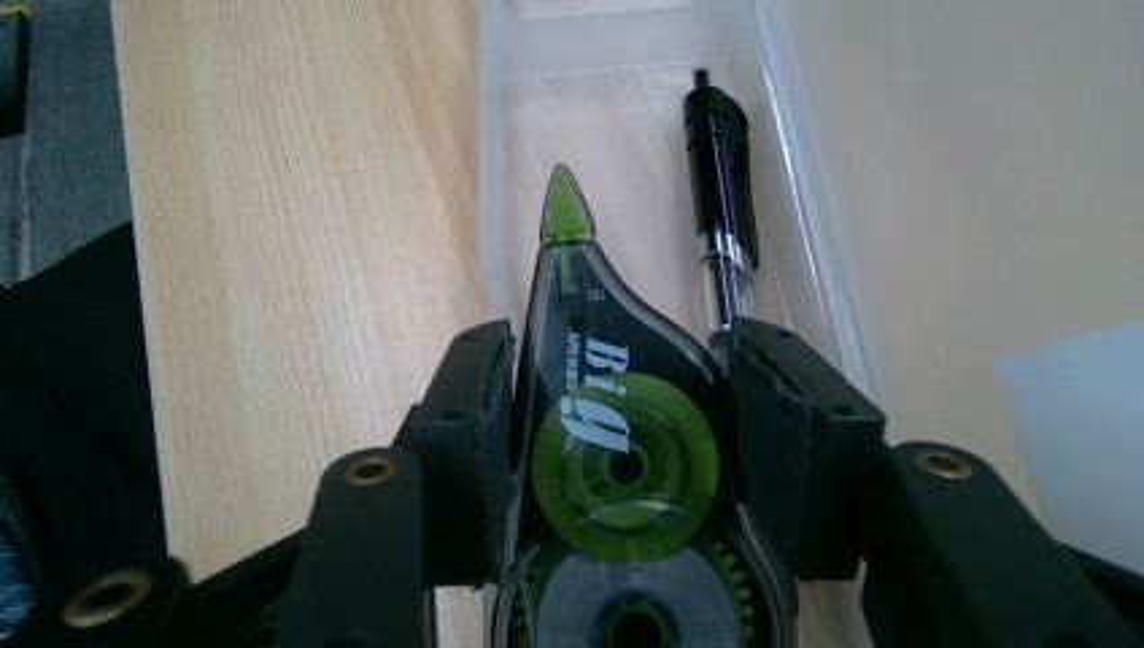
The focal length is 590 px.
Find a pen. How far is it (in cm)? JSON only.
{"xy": [713, 114], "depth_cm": 14.7}
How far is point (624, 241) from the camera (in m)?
0.150
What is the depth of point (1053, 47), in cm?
16.4
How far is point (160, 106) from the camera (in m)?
0.175
